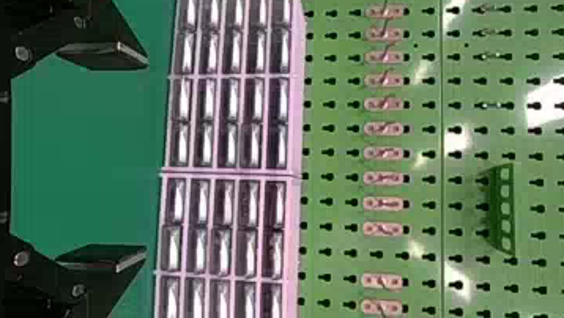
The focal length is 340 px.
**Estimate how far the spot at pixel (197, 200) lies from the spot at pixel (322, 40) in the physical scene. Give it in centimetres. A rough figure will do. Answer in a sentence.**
A straight line from the spot at pixel (322, 40) to the spot at pixel (197, 200) would be 41 centimetres long.

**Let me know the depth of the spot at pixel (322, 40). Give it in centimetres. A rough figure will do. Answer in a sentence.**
From the viewpoint of this photo, the spot at pixel (322, 40) is 71 centimetres away.

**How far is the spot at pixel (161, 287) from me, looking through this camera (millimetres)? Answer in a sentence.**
The distance between the lens and the spot at pixel (161, 287) is 563 millimetres.

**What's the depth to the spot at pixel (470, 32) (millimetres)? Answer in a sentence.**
The spot at pixel (470, 32) appears at a camera distance of 660 millimetres.

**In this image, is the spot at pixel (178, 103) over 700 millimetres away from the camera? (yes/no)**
No.

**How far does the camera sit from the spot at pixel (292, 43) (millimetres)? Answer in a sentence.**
The spot at pixel (292, 43) has a depth from the camera of 558 millimetres.

